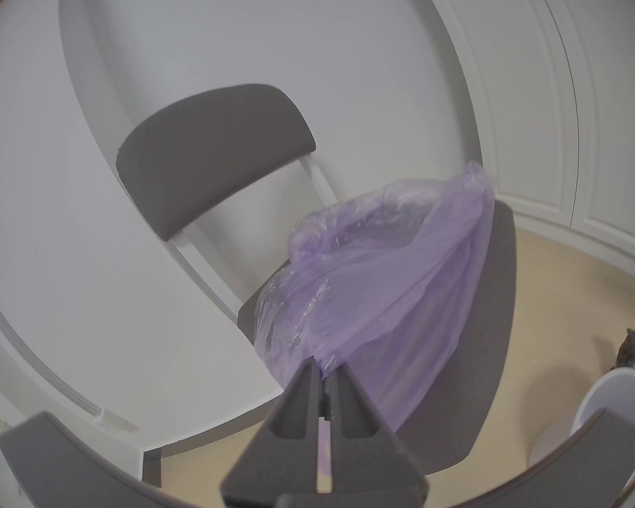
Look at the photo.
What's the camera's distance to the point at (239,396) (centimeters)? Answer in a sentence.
From the lens, the point at (239,396) is about 49 centimeters away.
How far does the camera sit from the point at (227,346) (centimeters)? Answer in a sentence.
In camera coordinates, the point at (227,346) has a depth of 42 centimeters.
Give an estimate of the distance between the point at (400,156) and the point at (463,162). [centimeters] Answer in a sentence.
The point at (463,162) lies at a distance from the point at (400,156) of about 50 centimeters.
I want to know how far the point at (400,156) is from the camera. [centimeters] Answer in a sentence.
Relative to the camera, the point at (400,156) sits at a depth of 75 centimeters.
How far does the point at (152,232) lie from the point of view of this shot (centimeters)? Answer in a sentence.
Along the camera's viewing axis, the point at (152,232) is 29 centimeters out.
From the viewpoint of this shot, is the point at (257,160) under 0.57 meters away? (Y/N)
Y
